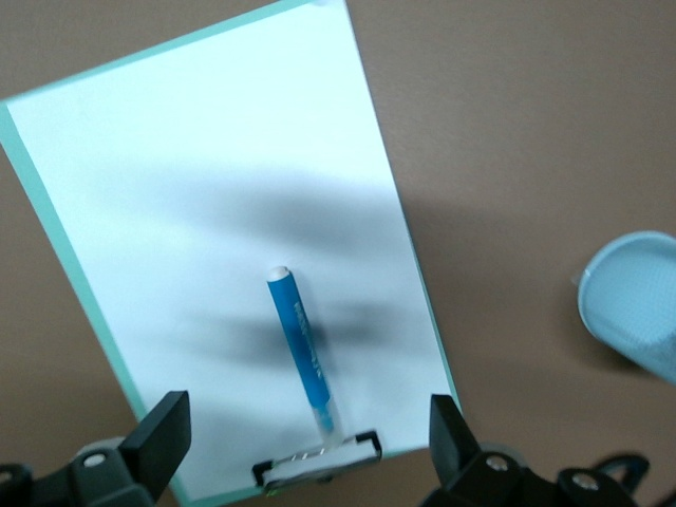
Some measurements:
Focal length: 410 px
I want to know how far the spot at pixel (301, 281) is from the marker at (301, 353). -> About 47 mm.
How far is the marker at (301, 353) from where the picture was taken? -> 268 mm or so.
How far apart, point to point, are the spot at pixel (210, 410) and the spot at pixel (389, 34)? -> They're about 275 mm apart.
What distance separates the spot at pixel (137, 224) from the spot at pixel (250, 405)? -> ~146 mm
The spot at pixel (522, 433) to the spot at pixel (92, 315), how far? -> I get 317 mm.
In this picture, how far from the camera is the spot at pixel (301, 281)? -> Maybe 271 mm.
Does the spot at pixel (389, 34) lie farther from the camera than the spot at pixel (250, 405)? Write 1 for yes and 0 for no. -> 0
